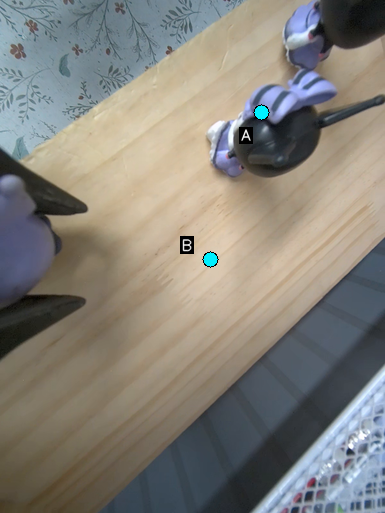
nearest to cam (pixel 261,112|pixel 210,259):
pixel 261,112
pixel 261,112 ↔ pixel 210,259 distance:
8.4 cm
